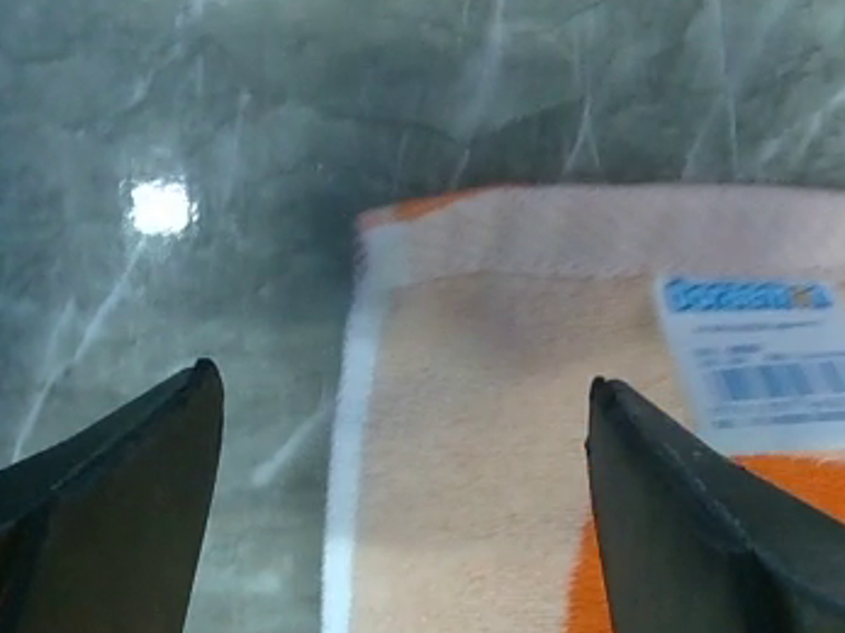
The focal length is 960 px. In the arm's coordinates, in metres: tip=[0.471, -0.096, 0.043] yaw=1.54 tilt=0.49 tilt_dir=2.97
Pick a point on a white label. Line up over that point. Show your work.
White label: pixel (780, 371)
Spot straight below the gripper: (397, 321)
Gap right in the image ≈ 0.064 m
Gap up in the image ≈ -0.001 m
Image right, in the arm's axes = (cos(yaw), sin(yaw)) = (cos(1.54), sin(1.54)) = (0.031, 1.000)
Image up, in the arm's axes = (-sin(yaw), cos(yaw)) = (-1.000, 0.031)
Move = gap right × image right + gap up × image up = 0.064 × (0.031, 1.000) + (-0.001) × (-1.000, 0.031) = (0.003, 0.064) m
Target = tip + move = (0.471, -0.096) + (0.003, 0.064) = (0.474, -0.032) m
Length of the move = √(0.003² + 0.064²) = 0.064 m
Lined up to begin with (within 0.02 m)? 0.064 ≥ 0.02, so no
